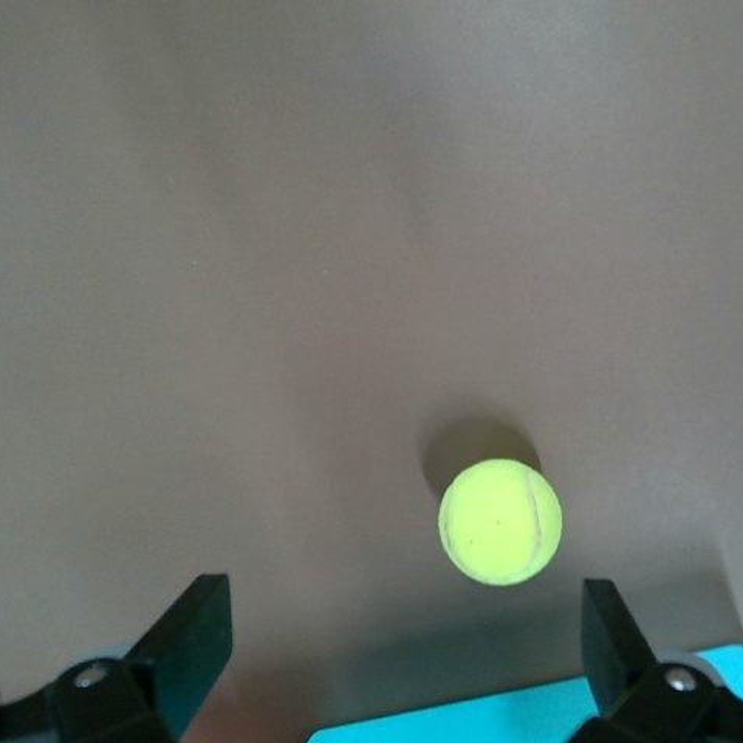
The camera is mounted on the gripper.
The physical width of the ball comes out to six centimetres.
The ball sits thirty centimetres from the camera.
